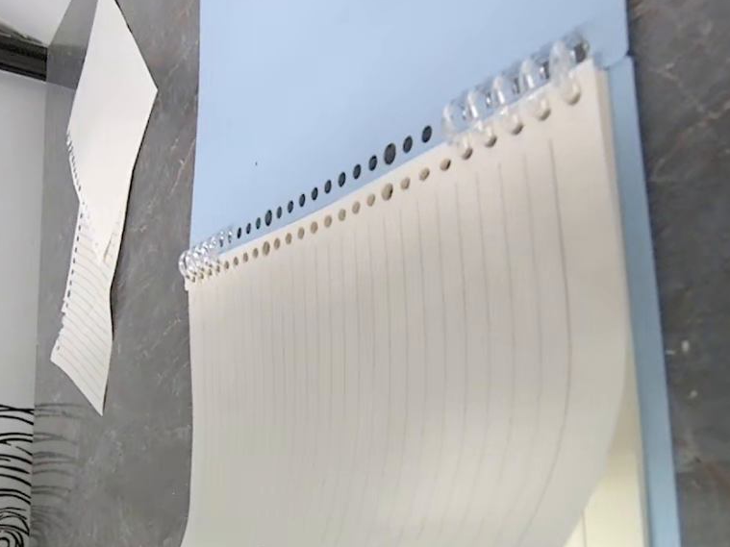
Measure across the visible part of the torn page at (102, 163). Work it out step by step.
Actual size ≈ 28.0 cm
Edge pixels: (67, 375), (126, 23)
Size in the image = √((126 - 67)² + (375 - 23)²) = 357 px
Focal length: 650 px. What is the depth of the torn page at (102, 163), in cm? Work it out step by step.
Distance from the camera = focal length · actual size / size in the image = 650 · 28.0 / 357 = 51.0 cm
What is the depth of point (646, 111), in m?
0.154
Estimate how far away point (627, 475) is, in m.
0.151
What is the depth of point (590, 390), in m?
0.160
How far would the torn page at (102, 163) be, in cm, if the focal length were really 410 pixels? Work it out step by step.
Distance from the camera = focal length · actual size / size in the image = 410 · 28.0 / 357 = 32.2 cm
